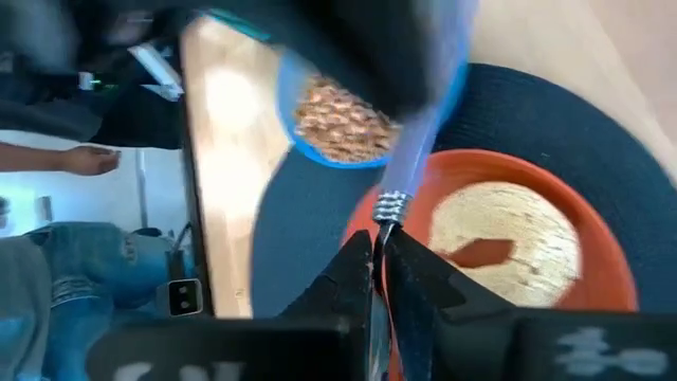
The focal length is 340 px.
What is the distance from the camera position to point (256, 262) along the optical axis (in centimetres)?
40.5

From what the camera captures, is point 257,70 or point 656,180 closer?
point 656,180

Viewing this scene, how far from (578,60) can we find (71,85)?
791 mm

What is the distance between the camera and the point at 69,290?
1.754 feet

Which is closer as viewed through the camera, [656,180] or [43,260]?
[656,180]

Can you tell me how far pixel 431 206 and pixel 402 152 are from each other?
188 millimetres

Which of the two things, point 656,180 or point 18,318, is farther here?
point 18,318

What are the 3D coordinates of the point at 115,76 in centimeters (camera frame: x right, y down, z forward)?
(-43.6, -22.1, 66.8)

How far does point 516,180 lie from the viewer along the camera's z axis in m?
0.24

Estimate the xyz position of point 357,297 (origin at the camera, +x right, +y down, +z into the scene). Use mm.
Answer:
(4, 21, 65)

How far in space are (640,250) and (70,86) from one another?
2.787 ft

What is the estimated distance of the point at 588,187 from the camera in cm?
23.3

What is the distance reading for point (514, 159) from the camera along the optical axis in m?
0.23

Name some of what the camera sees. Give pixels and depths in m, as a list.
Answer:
- person (43, 275): 0.521 m

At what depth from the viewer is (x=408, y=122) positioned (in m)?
0.10

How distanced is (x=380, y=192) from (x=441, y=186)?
185mm

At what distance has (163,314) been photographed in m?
0.40

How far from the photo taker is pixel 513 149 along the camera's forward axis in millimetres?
262
